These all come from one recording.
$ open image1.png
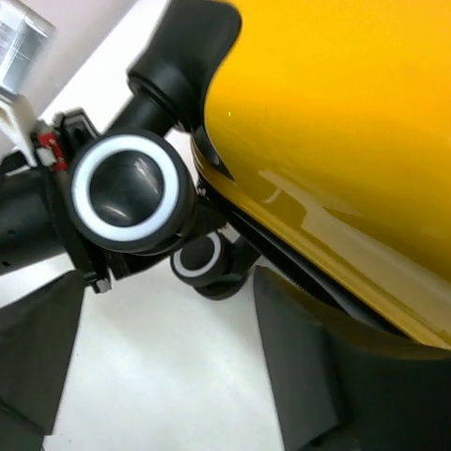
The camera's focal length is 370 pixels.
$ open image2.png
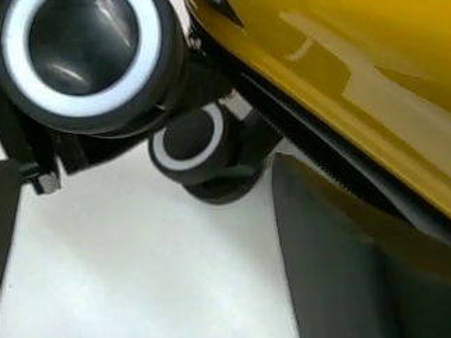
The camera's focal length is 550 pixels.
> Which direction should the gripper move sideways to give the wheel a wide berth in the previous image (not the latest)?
right
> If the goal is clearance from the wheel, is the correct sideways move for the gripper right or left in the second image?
right
